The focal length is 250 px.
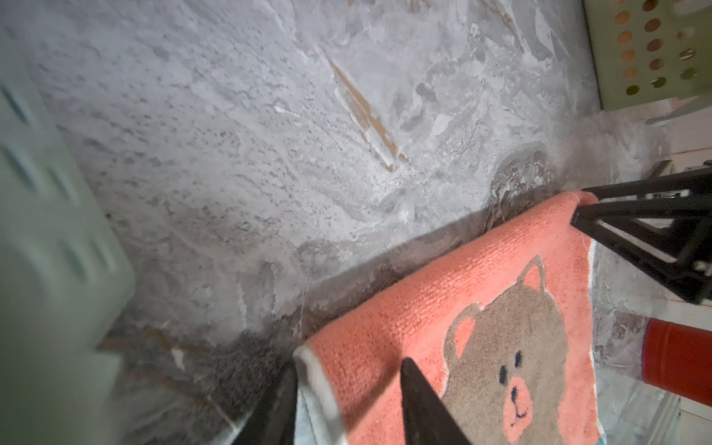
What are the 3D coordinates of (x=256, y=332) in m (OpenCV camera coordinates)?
(-0.034, 0.036, 0.093)

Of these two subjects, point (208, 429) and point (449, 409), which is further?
point (449, 409)

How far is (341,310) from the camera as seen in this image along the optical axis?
111 mm

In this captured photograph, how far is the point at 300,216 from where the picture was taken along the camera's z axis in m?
0.10

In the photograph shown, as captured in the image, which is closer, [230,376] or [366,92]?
[230,376]

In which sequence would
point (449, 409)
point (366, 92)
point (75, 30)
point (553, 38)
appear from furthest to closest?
point (553, 38) → point (449, 409) → point (366, 92) → point (75, 30)

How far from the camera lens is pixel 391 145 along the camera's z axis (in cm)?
12.2

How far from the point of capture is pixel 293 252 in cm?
9.9

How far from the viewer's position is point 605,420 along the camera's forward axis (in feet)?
0.93

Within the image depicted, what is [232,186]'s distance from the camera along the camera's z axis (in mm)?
88

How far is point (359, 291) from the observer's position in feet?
0.38

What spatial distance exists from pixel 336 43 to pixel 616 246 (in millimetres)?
235

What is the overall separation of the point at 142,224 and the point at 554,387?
0.934ft

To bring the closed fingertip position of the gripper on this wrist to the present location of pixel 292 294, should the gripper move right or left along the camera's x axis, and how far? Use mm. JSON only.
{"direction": "left", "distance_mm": 22}

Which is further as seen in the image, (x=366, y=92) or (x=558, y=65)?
(x=558, y=65)

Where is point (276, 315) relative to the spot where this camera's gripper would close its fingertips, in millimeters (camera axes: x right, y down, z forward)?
(-27, -19, 3)

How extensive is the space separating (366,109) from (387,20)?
43 mm

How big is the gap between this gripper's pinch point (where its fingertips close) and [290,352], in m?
0.02

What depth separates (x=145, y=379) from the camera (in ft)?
0.25

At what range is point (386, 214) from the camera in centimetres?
12.1

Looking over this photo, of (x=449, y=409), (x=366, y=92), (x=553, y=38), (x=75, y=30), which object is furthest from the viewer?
(x=553, y=38)

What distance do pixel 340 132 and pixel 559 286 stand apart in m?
0.21

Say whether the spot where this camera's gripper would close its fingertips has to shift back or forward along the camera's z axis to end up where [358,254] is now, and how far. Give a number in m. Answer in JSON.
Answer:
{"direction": "forward", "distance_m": 0.020}

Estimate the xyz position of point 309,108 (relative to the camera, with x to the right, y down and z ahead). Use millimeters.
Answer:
(-16, -45, 101)

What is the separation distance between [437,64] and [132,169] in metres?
0.14

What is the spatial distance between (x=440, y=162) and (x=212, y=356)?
0.13 meters

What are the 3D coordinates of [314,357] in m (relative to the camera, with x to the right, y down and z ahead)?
(-0.012, 0.042, 0.087)
